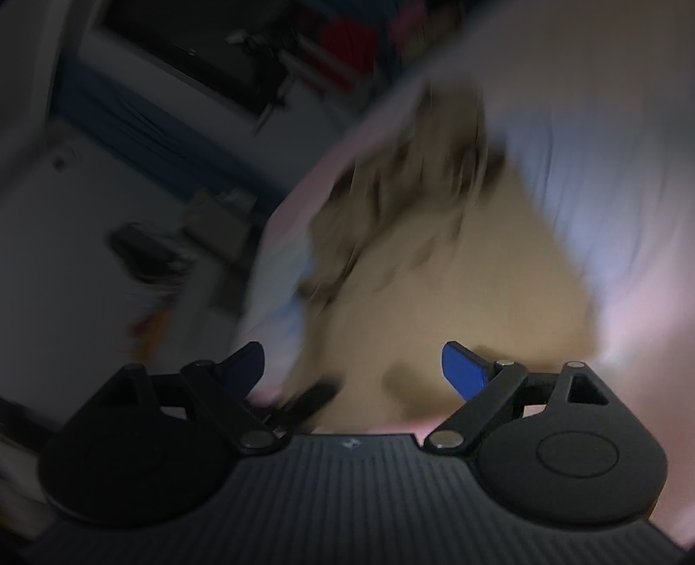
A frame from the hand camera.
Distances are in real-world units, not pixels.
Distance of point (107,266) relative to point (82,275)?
0.16 m
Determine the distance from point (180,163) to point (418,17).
1.57 m
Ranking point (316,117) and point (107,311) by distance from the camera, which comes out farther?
point (316,117)
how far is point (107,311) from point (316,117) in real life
1.51 m
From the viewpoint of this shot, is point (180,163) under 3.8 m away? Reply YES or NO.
YES
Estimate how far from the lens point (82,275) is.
1.23 m
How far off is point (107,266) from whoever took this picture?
1.36 m
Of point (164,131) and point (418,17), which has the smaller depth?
point (418,17)
